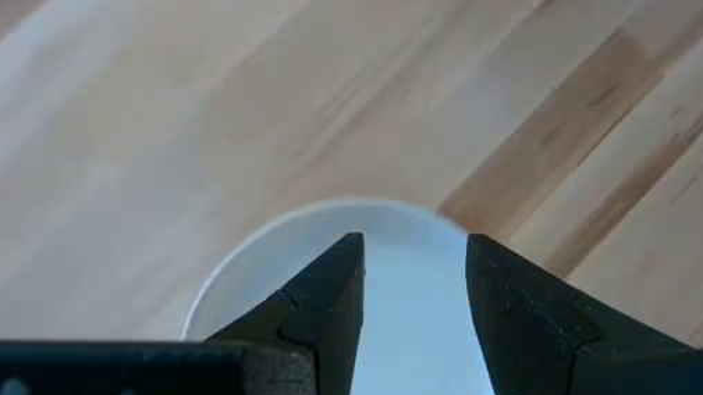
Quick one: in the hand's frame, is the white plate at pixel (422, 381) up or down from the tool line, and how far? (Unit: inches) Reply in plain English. The TCP, moving up or down in the gripper frame to center on the white plate at pixel (422, 381), needs to go 5.7 in down.
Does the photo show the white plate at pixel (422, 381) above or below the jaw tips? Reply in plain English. In the photo, the white plate at pixel (422, 381) is below the jaw tips.
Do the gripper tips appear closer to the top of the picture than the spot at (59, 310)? Yes.
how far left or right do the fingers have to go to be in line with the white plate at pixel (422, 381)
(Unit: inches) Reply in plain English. The left/right displacement of the white plate at pixel (422, 381) relative to the tool tip is 0.5 in right.
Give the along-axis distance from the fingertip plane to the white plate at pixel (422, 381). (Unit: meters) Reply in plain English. Along where the gripper points, the separation between its tips and the white plate at pixel (422, 381) is 0.108 m.
